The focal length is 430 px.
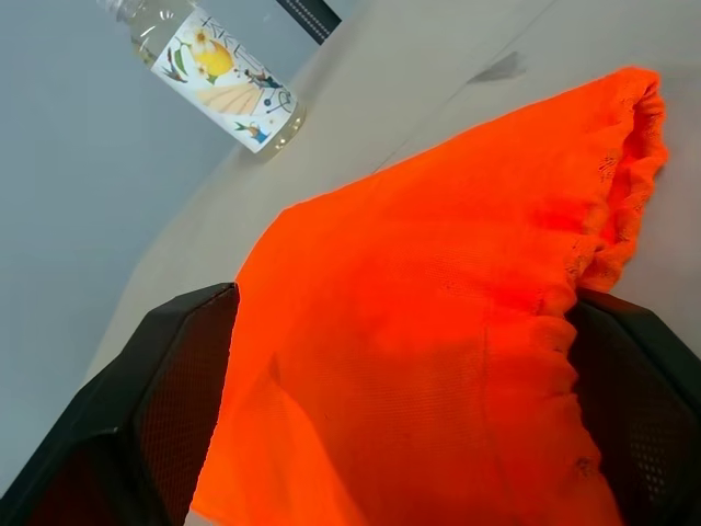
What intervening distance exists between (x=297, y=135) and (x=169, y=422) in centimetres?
35.3

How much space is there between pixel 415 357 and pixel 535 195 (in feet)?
0.147

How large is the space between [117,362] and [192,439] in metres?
0.018

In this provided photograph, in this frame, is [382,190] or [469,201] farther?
[382,190]

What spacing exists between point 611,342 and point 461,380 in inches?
1.02

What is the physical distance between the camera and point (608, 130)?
98 mm

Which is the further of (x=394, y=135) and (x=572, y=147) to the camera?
(x=394, y=135)

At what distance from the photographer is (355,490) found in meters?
0.090

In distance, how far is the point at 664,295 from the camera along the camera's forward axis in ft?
0.286

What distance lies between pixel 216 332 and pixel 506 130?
0.095 m

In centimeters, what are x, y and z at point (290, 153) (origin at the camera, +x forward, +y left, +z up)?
(37.5, 5.2, 9.6)

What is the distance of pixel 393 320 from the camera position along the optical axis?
0.101 m

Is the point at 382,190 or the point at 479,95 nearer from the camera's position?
the point at 382,190

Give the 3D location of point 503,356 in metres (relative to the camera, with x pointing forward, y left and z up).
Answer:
(0.075, -0.027, -0.016)

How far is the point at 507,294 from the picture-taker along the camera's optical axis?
3.26 inches

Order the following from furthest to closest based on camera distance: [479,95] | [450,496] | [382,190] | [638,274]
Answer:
[479,95], [382,190], [638,274], [450,496]

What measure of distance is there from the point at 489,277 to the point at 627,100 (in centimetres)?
5.6

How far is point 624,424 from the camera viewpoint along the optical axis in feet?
0.227

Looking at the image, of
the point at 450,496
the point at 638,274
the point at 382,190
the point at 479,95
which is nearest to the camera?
the point at 450,496

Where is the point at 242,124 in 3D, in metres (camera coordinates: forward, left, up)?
(0.371, 0.093, 0.121)

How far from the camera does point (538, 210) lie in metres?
0.093

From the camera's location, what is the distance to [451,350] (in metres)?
0.084

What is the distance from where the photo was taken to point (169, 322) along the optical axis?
0.074 metres
